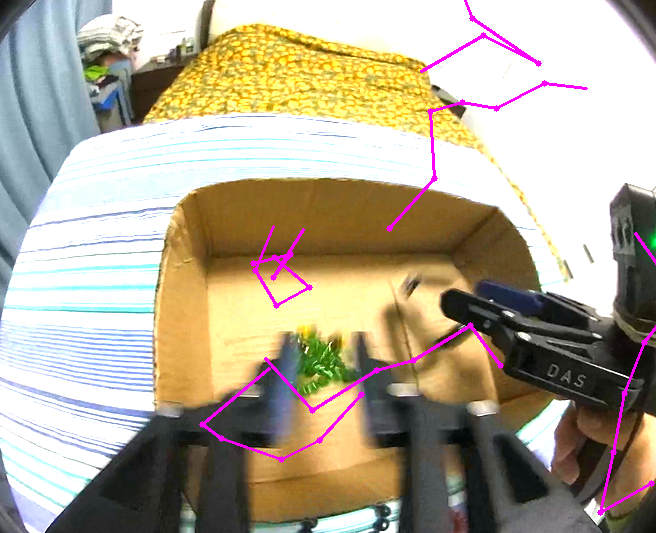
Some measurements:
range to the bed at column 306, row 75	123cm.
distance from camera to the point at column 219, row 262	21cm.
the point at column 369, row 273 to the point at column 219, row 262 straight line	14cm.
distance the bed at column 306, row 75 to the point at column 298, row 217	150cm.
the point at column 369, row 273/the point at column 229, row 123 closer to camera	The point at column 369, row 273.
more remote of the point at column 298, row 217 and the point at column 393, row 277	The point at column 393, row 277.
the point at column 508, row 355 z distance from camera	9cm.
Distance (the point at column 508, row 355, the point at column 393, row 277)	17cm.
